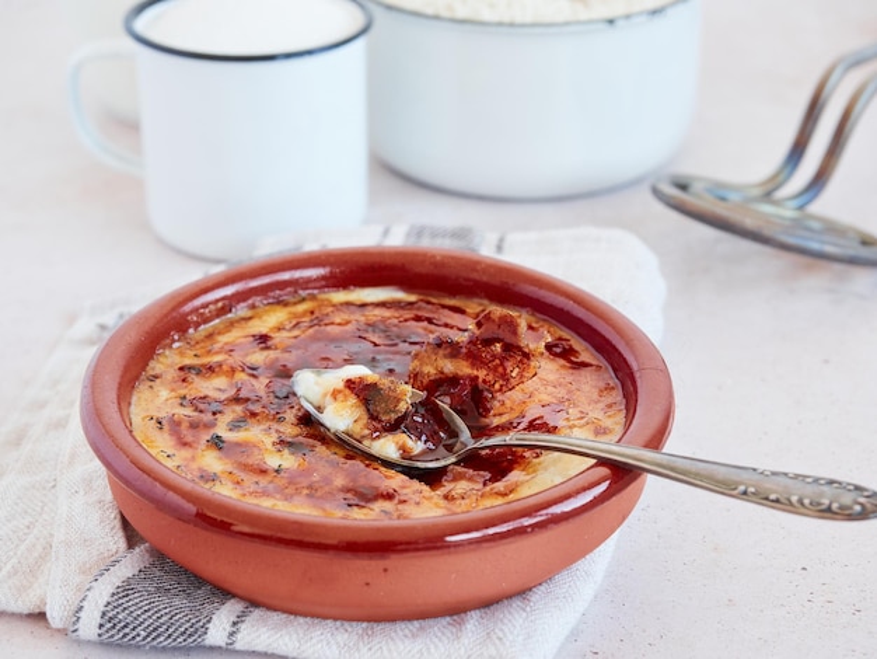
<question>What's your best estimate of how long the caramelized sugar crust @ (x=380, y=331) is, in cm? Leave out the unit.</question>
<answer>12.5</answer>
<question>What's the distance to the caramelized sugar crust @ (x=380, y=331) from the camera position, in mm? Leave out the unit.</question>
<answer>547</answer>
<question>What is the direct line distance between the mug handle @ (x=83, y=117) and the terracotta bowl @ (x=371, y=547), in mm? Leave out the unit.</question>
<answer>303</answer>
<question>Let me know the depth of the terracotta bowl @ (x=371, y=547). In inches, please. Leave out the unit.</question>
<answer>17.5</answer>
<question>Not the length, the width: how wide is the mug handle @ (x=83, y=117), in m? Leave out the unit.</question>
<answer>0.029</answer>
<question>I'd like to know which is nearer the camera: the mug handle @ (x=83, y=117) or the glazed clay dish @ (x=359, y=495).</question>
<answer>glazed clay dish</answer>
